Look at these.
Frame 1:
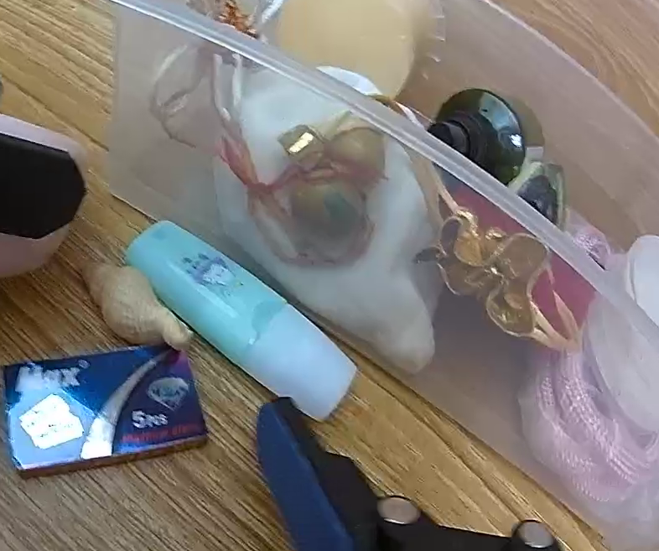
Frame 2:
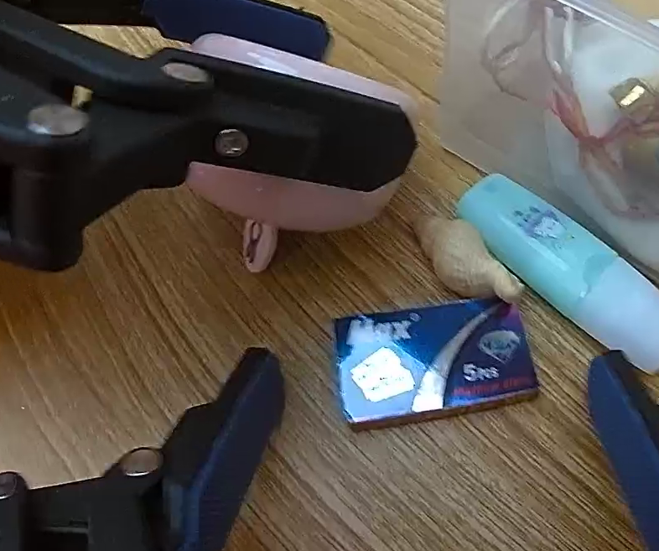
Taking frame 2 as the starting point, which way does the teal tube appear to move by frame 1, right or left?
Left
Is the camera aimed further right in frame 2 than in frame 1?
No
